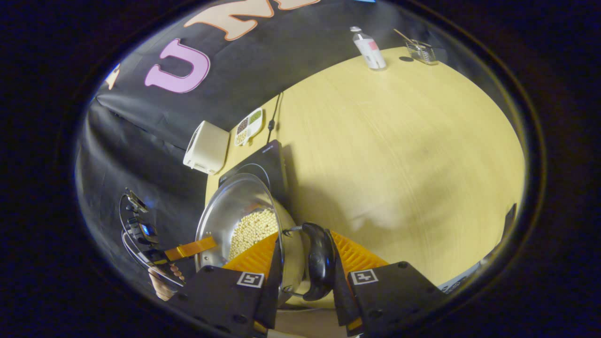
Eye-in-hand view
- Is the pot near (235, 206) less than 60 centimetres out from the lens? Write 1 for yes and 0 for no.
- 1
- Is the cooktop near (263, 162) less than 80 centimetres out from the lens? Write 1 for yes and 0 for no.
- 1
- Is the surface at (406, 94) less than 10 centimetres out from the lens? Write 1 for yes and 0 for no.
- 0
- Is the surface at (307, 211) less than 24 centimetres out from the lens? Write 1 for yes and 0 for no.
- 0
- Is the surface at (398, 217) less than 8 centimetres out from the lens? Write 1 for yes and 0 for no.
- 0
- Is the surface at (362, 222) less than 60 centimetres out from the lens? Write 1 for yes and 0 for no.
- 1
